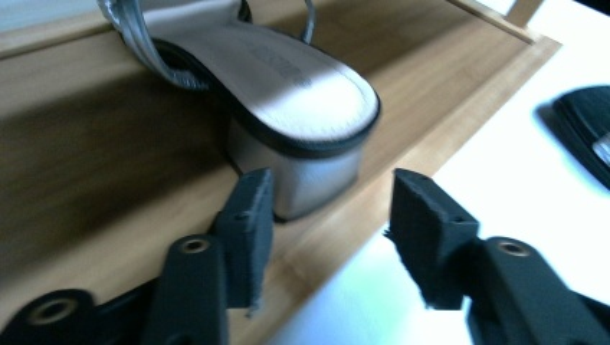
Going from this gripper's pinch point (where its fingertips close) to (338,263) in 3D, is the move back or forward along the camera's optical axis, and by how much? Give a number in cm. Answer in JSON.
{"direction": "forward", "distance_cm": 2.0}

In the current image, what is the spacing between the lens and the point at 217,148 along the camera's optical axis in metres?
0.163

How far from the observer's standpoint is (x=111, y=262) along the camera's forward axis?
0.407 ft

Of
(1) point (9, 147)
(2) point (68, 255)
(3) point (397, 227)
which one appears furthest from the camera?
(1) point (9, 147)

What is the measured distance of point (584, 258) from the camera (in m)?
0.158

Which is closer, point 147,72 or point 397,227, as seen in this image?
point 397,227

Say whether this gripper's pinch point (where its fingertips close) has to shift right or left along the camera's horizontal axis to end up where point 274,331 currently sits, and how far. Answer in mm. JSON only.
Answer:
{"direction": "left", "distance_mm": 21}

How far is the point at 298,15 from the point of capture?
24.6 centimetres

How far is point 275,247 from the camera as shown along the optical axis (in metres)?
0.133

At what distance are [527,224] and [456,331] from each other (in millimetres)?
77

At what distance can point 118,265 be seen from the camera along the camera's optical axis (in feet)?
0.406

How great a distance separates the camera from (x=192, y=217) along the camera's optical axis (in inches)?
5.49

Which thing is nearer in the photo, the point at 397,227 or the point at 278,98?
the point at 397,227

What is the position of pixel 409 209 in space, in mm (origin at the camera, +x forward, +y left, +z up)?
(88, -30, -10)

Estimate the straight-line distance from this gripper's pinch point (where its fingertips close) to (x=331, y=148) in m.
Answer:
0.016

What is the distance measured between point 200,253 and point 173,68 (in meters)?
0.120

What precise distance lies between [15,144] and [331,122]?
0.506ft

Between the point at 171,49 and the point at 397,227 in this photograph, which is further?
the point at 171,49

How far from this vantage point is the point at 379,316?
0.422ft

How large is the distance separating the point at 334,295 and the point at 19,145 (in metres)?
0.165

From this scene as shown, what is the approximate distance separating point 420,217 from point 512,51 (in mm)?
255

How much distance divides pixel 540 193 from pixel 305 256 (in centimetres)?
14.7

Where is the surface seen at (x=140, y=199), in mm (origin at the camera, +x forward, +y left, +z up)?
(141, 75, -12)

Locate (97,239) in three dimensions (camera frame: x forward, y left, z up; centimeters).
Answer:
(12.8, 8.6, -2.8)

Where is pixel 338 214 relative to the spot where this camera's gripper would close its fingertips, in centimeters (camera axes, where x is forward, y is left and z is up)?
(3.1, -0.6, -1.2)

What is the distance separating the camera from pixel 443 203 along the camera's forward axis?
0.079 meters

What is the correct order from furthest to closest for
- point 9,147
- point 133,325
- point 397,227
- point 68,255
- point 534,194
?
point 534,194 > point 9,147 > point 68,255 > point 397,227 > point 133,325
